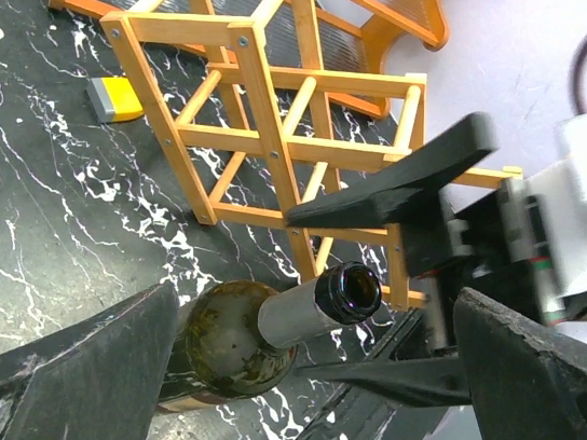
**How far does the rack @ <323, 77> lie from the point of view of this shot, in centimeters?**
The depth is 46.7 cm.

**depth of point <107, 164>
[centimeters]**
48.6 cm or so.

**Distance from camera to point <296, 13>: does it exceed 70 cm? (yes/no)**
No

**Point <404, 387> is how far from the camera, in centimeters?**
It's 22.3 cm away.

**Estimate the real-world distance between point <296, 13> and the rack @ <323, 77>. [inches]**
Roughly 2.5 in.

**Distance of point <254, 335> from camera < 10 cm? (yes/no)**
No

